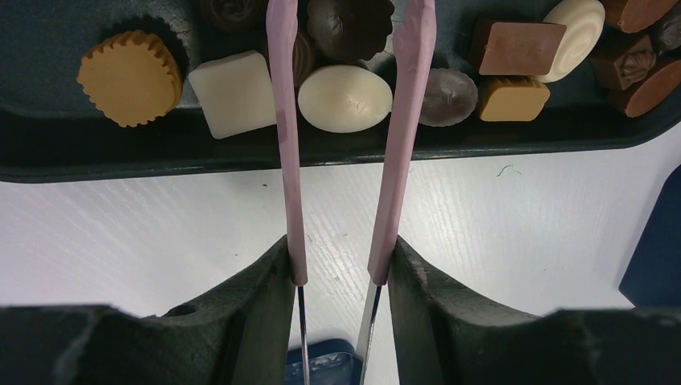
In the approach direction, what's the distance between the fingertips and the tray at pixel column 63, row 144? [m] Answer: roughly 0.013 meters
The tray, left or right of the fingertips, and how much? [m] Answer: left by 0.100 meters
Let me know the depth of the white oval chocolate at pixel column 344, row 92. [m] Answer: roughly 0.135 meters
